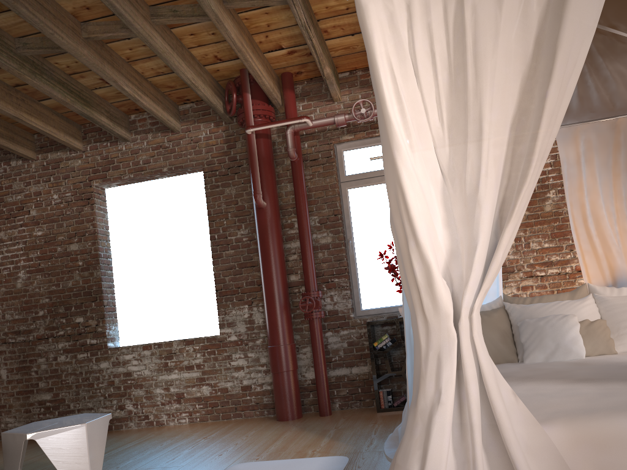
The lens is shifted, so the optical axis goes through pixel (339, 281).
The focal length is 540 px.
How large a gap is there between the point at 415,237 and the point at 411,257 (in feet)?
0.22

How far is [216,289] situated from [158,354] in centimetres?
94

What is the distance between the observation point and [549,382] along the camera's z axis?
2.58 m

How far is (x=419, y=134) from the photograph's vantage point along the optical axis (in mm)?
1829

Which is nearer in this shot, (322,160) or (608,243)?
(608,243)

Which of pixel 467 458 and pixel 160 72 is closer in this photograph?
pixel 467 458

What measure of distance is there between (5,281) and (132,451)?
2.91 metres

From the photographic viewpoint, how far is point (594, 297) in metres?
3.68

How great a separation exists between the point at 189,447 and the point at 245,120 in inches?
119

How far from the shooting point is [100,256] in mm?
5908

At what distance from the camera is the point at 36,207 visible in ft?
19.9

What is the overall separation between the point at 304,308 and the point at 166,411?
6.34ft

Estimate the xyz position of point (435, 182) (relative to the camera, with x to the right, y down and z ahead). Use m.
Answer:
(0.32, -0.34, 1.85)

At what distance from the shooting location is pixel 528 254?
5.09 meters

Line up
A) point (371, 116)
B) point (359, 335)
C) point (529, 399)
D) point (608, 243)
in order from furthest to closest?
point (359, 335), point (371, 116), point (608, 243), point (529, 399)

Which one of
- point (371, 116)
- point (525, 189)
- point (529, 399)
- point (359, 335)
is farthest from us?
point (359, 335)

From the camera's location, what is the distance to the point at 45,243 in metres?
6.02

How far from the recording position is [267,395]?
550 cm

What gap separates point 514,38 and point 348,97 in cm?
387

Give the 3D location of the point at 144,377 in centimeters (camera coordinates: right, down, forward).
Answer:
(-208, 102, 575)

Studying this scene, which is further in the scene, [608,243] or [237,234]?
[237,234]

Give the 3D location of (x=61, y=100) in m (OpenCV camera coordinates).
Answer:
(-2.50, -1.63, 4.83)

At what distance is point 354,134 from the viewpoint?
5.44m
